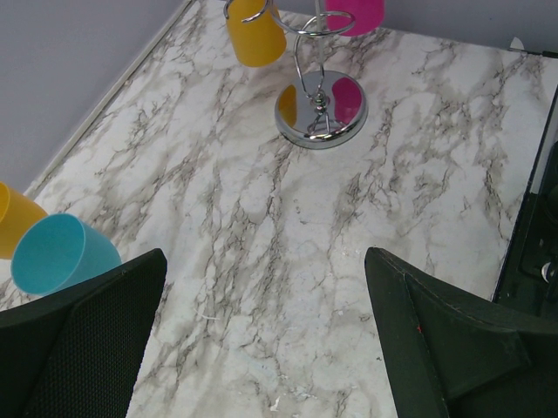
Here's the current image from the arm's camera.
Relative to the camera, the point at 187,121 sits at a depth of 0.599 meters.
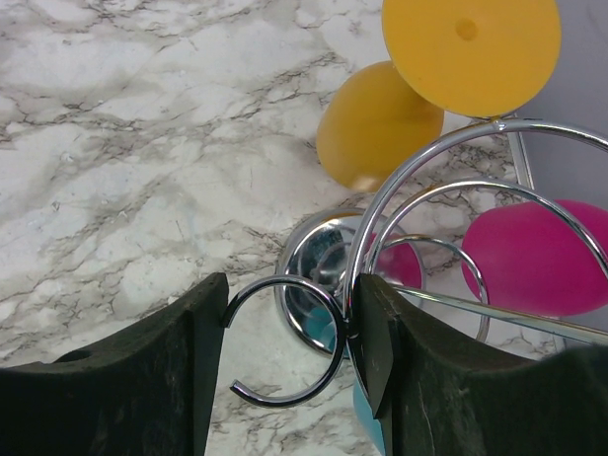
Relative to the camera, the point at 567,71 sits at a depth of 0.390 meters.
